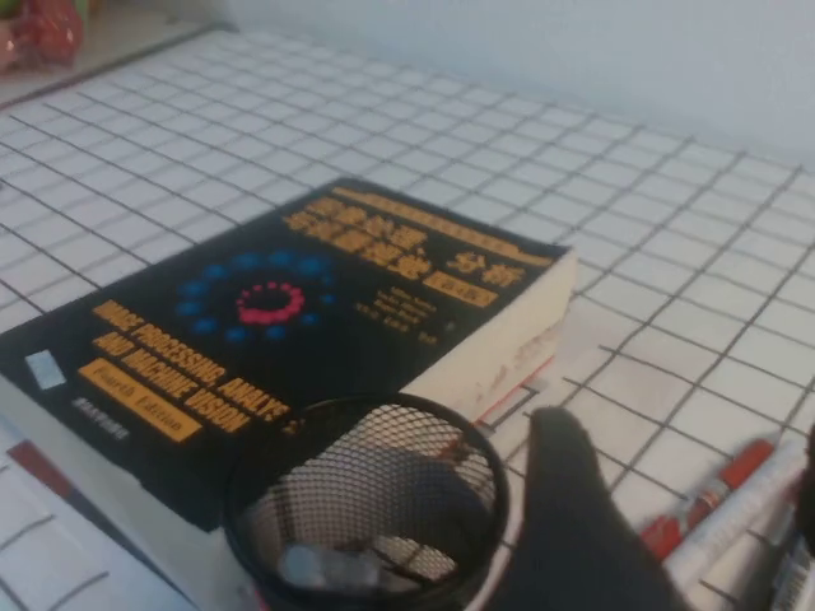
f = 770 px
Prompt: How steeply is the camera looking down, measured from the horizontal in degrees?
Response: 34°

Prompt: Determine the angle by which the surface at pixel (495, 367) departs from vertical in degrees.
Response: 2°

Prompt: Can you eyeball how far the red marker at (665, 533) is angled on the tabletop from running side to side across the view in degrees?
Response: 41°

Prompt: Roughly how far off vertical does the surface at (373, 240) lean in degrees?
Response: 90°

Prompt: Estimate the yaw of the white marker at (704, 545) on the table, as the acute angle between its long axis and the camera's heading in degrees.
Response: 48°

